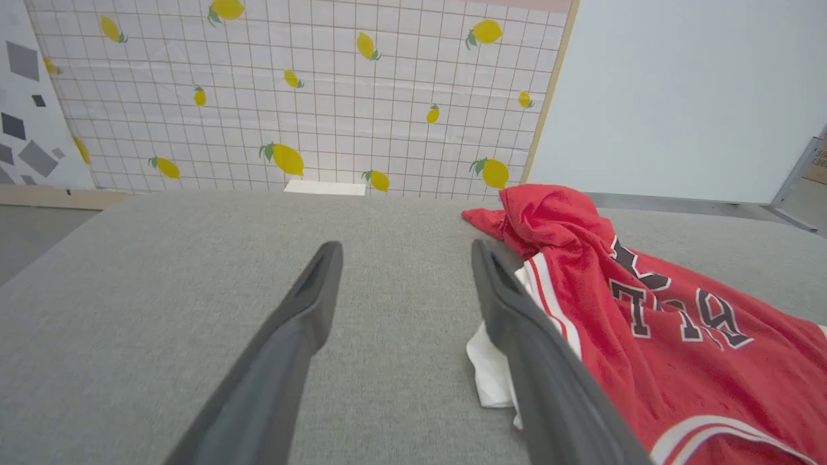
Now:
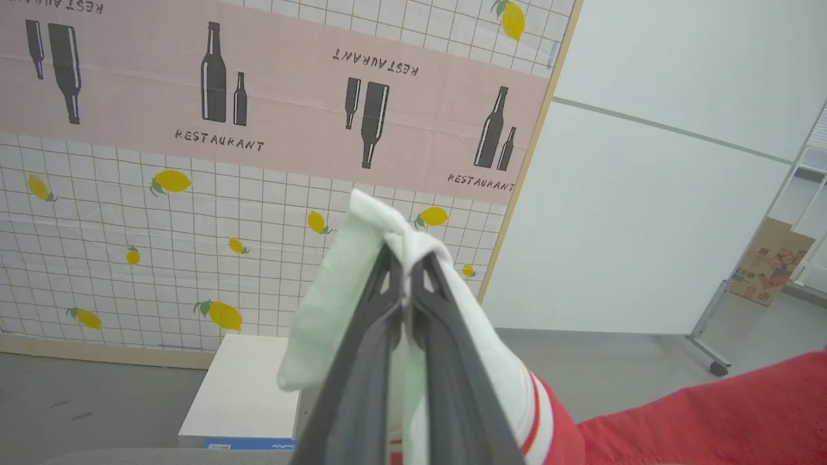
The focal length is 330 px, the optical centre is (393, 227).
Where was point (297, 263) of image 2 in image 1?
[350, 96]
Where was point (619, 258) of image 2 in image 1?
[694, 105]
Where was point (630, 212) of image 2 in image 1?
[708, 45]
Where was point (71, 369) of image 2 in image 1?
hidden
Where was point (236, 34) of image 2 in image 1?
out of view
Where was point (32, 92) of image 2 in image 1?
out of view
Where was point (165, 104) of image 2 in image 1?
out of view
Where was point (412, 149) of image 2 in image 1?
out of view
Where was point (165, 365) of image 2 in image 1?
hidden
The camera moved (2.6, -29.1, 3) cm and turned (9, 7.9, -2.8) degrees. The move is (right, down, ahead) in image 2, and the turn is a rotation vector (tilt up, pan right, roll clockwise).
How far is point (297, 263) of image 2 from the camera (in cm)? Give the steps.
Same point in image 1: (350, 96)
Lens distortion: small
Without the rotation = (350, 96) rotated by (-9, -7.9, 2.8) degrees = (311, 147)
Disparity in y = 147 - 263 = -116 px
Pixels from centre = 147 - 227 = -80 px
Depth = (focal length * move down - pixels from centre * move ahead) / disparity = (330 * (-29.1) - (-80) * 3) / (-116) = (-9603 - (-240)) / (-116) = -9363 / (-116) = 80.7 cm
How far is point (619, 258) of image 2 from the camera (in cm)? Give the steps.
Same point in image 1: (694, 105)
Lens distortion: too large to triangulate
Depth: about 117.9 cm
